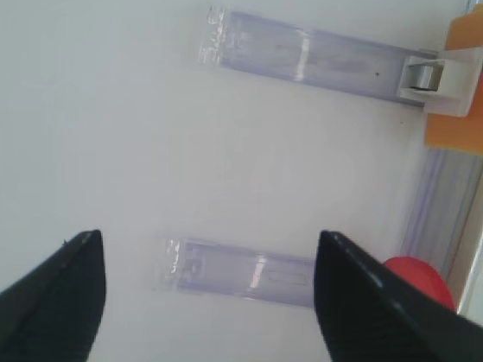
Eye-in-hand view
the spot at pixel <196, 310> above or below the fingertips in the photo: below
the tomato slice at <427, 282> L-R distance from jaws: right 12 cm
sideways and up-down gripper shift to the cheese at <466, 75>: right 14 cm, up 2 cm
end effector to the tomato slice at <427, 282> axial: 9 cm
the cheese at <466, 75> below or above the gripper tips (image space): above
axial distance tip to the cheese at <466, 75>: 13 cm
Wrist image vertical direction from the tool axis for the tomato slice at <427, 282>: down
